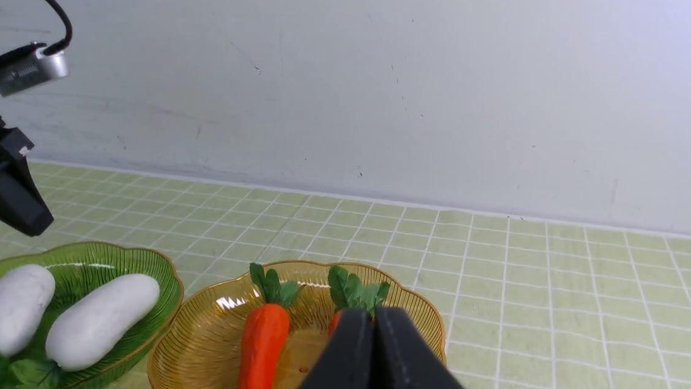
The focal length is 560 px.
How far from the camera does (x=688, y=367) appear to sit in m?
0.501

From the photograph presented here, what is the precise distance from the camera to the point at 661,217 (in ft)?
2.386

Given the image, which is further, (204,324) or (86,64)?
(86,64)

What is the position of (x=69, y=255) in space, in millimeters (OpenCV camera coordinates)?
(-306, 68, 625)

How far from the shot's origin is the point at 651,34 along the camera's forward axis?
2.103ft

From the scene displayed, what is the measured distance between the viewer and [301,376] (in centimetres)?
49.2

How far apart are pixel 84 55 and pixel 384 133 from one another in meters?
0.485

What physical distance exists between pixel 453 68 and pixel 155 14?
1.419 feet

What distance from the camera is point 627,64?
26.04 inches

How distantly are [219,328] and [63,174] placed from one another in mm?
559

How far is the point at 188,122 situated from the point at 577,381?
65.7 cm

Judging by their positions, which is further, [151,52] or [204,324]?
[151,52]

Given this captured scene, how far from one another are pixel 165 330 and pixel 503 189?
19.10 inches

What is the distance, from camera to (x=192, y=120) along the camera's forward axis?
0.875 metres

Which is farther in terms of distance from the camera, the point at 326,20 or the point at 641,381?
the point at 326,20

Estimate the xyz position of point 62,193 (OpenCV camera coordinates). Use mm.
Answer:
(-435, -1, 871)

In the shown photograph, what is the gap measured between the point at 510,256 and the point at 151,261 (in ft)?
1.373

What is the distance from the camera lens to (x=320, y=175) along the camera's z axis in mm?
848

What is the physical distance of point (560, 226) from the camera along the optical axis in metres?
0.750

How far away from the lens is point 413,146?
78.4 centimetres

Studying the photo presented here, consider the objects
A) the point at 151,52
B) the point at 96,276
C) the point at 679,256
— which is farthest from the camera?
the point at 151,52

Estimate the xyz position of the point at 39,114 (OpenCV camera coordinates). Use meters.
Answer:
(-0.515, -0.135, 0.955)

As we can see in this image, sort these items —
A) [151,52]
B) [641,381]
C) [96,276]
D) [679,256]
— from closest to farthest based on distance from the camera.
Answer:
[641,381] → [96,276] → [679,256] → [151,52]
